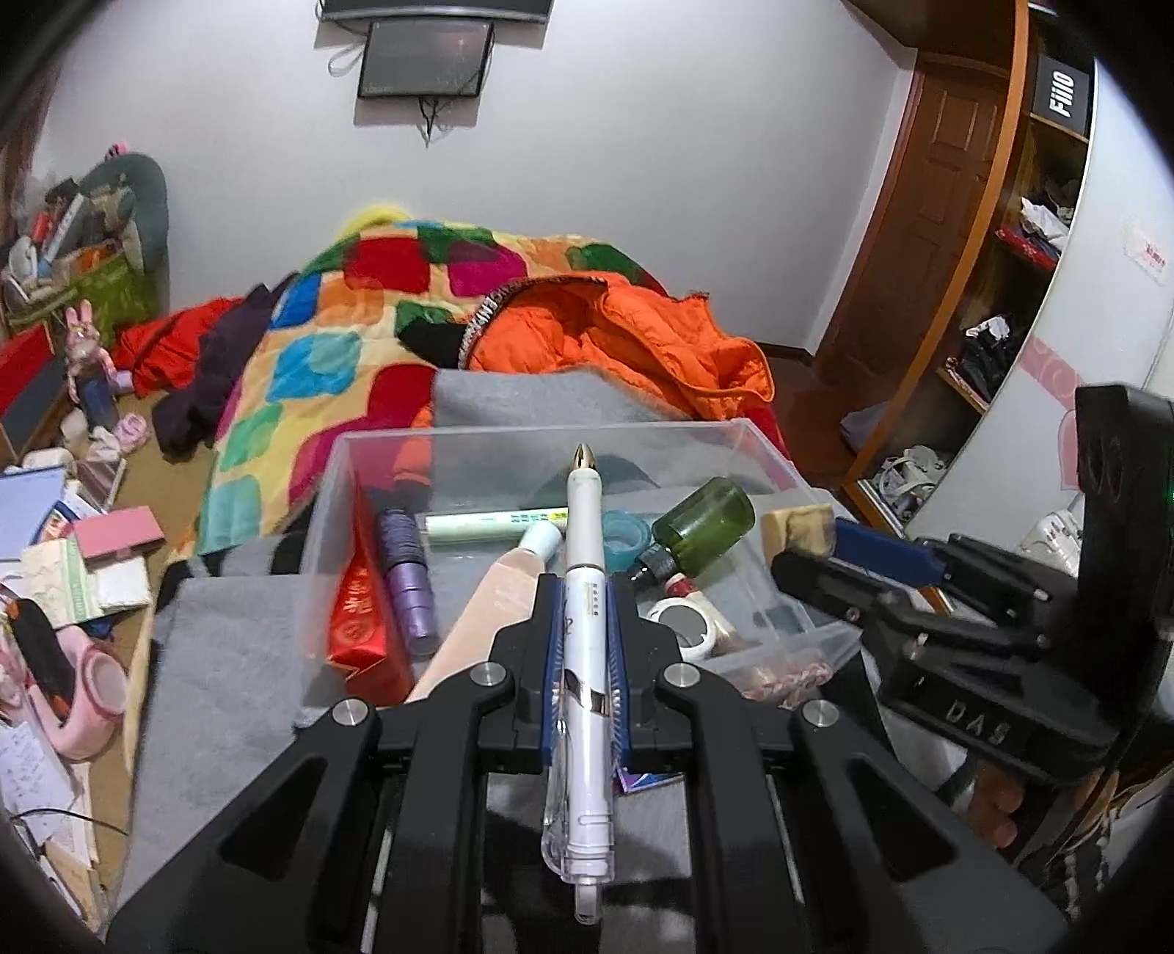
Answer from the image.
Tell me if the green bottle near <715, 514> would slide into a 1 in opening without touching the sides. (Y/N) N
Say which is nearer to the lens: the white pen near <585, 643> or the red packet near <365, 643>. The white pen
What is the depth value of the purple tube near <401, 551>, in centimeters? 22.5 cm
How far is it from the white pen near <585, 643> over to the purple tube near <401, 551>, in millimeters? 158 mm
